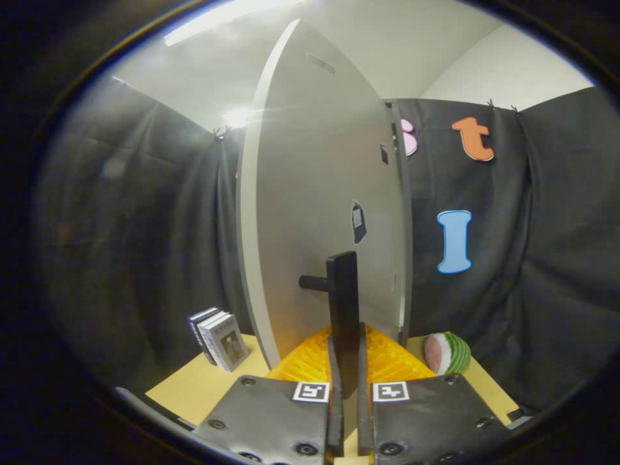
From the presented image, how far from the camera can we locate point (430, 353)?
0.53m

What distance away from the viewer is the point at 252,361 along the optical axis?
0.68 m

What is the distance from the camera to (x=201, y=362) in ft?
2.07

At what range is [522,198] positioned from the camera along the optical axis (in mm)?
546

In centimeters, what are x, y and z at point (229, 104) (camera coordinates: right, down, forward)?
(-103.9, -167.5, 190.2)

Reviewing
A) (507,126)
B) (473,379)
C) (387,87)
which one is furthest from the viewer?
(387,87)

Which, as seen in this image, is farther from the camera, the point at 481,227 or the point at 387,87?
the point at 387,87

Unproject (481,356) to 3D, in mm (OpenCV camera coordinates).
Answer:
(892, 800, 669)

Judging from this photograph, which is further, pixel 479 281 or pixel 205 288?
pixel 205 288

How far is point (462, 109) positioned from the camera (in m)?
0.63

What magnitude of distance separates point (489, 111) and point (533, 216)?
2.033 feet

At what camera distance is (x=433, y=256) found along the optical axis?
75.8 cm

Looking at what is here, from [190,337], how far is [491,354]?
1.60 m

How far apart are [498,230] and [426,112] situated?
27.24 inches

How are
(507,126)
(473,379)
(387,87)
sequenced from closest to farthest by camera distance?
1. (473,379)
2. (507,126)
3. (387,87)

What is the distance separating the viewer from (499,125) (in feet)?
1.80

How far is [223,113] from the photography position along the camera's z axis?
192.6cm

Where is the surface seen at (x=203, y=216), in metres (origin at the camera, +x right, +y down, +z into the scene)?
(-0.580, -0.104, 1.041)

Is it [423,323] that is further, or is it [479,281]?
[423,323]

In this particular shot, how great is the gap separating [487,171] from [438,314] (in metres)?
0.78

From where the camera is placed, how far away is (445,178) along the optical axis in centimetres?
71.0

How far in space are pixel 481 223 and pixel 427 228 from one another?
24.6 centimetres

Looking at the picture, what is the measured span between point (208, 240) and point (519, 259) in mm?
1536
